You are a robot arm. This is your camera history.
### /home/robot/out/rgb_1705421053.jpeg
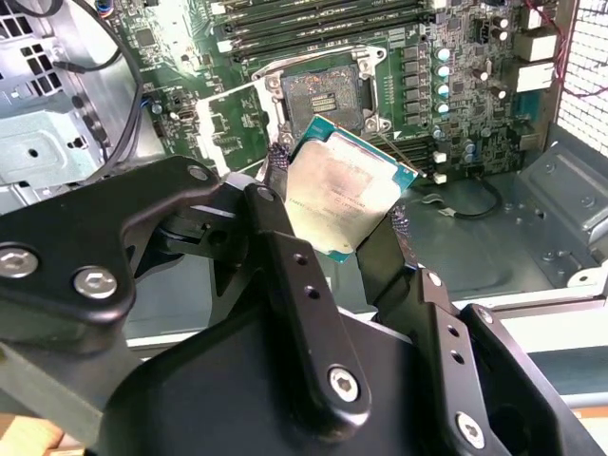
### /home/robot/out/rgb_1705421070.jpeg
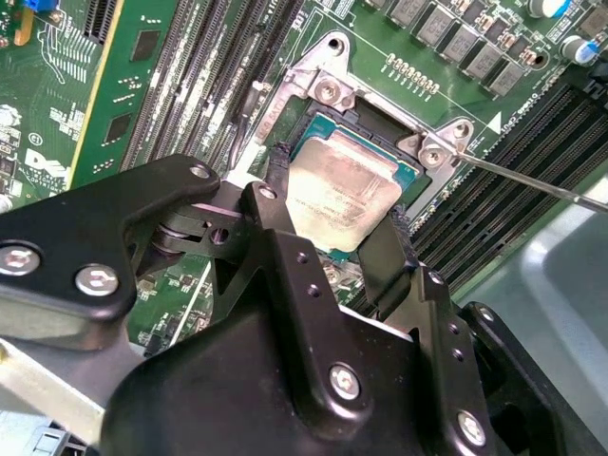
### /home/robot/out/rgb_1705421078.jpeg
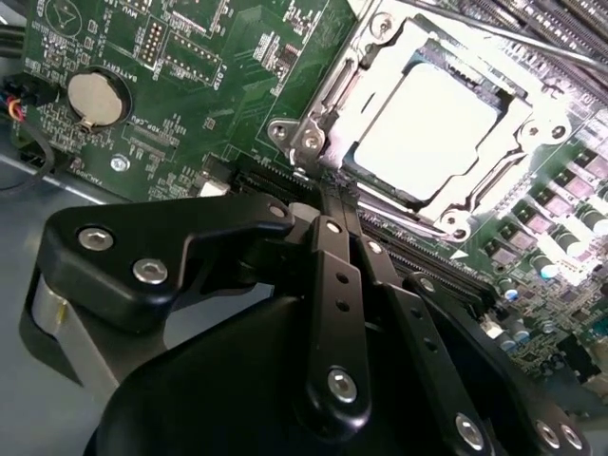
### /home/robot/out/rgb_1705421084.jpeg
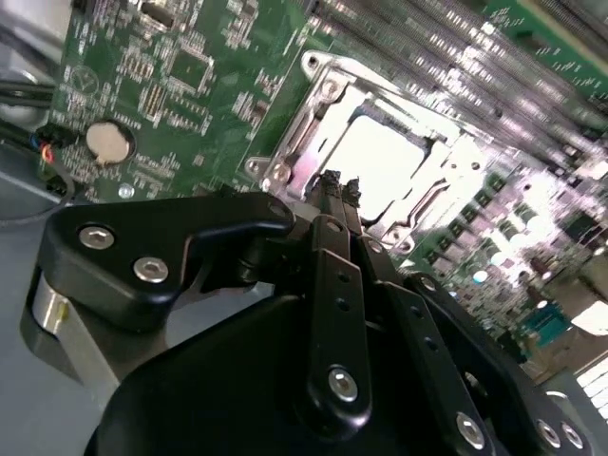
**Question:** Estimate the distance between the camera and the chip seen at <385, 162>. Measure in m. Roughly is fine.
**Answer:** 0.18 m

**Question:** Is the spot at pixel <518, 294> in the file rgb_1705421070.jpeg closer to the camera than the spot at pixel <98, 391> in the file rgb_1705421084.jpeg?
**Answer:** no

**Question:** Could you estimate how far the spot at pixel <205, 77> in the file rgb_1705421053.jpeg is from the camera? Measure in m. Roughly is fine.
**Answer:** 0.29 m

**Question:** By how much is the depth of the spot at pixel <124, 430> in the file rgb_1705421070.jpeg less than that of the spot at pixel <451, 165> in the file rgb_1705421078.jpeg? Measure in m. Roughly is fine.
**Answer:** 0.10 m

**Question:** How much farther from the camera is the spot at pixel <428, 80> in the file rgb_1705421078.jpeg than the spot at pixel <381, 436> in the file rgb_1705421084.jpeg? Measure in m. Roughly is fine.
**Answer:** 0.07 m

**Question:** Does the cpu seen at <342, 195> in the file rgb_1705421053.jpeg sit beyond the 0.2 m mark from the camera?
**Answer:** no

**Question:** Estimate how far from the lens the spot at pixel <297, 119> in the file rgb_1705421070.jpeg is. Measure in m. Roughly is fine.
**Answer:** 0.14 m

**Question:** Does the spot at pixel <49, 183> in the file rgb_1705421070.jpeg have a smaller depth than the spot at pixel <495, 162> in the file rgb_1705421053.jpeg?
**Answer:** yes

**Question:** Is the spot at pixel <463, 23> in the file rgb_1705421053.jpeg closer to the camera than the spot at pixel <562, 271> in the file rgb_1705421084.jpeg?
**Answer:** no

